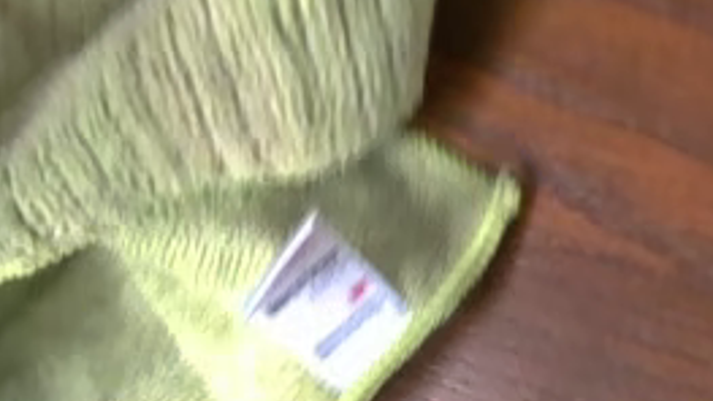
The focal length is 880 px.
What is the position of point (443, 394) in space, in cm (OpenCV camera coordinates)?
(1.9, 4.1, 18.8)

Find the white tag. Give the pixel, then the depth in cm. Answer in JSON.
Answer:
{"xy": [326, 302], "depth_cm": 18.3}

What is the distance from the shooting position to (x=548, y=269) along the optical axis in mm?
182

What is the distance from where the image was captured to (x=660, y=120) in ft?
0.58

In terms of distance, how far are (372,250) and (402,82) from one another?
0.115ft

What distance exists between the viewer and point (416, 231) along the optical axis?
18.4 centimetres

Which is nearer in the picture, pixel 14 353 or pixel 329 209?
pixel 329 209

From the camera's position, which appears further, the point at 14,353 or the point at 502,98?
the point at 14,353

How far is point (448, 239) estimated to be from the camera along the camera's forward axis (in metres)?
0.18

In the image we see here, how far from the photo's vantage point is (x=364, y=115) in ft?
0.58

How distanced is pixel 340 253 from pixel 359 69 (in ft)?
0.12

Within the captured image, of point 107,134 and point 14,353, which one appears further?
point 14,353

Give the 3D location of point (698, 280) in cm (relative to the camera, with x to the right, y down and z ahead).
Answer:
(6.8, 1.6, 17.0)

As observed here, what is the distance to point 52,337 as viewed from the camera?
212 mm

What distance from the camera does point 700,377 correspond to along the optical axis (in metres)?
0.17

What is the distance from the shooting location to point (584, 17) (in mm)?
185

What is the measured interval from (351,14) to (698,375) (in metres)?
0.10
